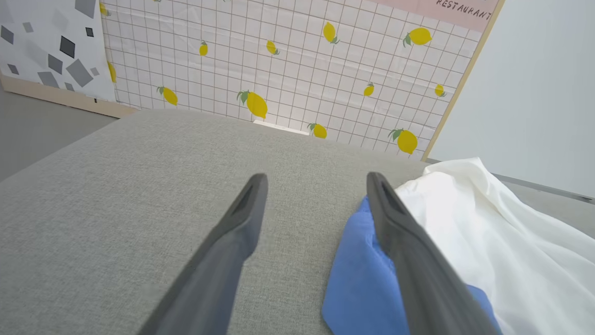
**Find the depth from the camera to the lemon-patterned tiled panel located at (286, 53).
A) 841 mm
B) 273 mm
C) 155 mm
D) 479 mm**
A)

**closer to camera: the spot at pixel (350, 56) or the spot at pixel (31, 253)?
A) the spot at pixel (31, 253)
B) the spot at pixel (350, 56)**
A)

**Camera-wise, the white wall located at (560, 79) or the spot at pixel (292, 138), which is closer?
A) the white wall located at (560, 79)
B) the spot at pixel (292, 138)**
B)

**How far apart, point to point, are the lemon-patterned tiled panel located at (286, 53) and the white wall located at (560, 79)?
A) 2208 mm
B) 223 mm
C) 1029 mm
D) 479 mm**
C)

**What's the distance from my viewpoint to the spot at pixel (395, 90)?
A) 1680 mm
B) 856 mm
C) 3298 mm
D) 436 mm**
B)

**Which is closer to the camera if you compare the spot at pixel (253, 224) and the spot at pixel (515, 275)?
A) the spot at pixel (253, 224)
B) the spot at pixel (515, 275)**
A)

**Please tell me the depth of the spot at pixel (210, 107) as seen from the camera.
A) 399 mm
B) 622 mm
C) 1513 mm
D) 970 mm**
D)

